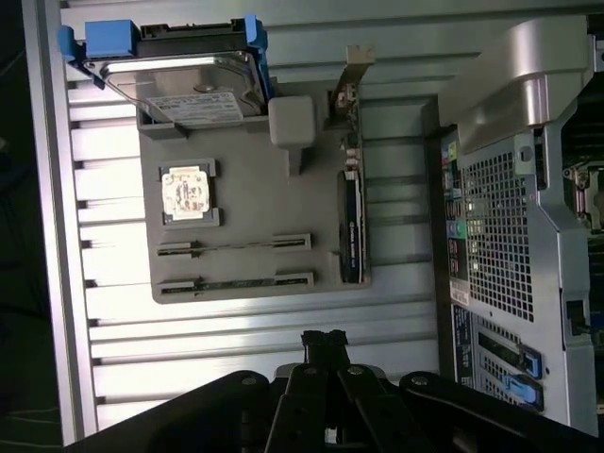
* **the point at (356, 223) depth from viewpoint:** 0.29 meters
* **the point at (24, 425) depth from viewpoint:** 1.21 meters
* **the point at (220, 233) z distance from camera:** 0.36 meters
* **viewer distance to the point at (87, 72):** 0.23 meters
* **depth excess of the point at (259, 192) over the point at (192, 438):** 0.28 meters
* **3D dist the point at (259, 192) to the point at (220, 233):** 0.05 meters
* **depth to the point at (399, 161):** 0.37 meters
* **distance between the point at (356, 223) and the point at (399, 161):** 0.12 meters
